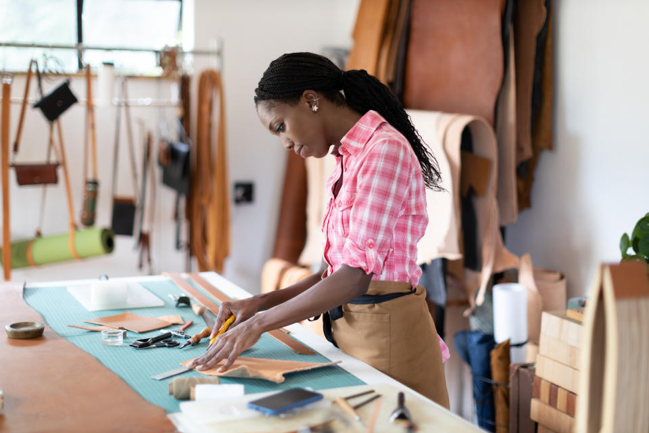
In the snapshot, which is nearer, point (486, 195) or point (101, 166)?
point (486, 195)

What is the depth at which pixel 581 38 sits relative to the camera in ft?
8.83

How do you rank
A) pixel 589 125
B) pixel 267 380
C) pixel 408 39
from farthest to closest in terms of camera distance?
pixel 408 39 → pixel 589 125 → pixel 267 380

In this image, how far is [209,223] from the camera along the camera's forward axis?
12.6ft

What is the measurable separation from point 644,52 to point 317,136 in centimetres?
144

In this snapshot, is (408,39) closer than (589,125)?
No

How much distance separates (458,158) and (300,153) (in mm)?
1202

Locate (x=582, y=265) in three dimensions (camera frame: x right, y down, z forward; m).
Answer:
(1.04, 0.20, 2.75)

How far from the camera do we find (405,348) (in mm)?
1596

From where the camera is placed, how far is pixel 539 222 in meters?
2.96

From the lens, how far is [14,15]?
376cm

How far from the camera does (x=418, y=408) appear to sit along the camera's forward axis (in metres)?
1.24

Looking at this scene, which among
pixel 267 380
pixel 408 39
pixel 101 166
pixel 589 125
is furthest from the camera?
pixel 101 166

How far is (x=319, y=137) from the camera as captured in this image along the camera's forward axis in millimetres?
1653

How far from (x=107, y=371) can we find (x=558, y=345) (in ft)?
4.52

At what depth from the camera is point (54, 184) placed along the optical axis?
11.4ft

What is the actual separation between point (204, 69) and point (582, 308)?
8.63 ft

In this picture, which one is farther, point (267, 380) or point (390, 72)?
point (390, 72)

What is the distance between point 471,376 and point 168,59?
7.47 ft

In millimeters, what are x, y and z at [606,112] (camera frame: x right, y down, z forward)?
(1081, -398, 2607)

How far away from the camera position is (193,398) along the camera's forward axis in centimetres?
129

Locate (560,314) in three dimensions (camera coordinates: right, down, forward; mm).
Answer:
(762, 316, 2197)

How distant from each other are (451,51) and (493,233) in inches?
33.2
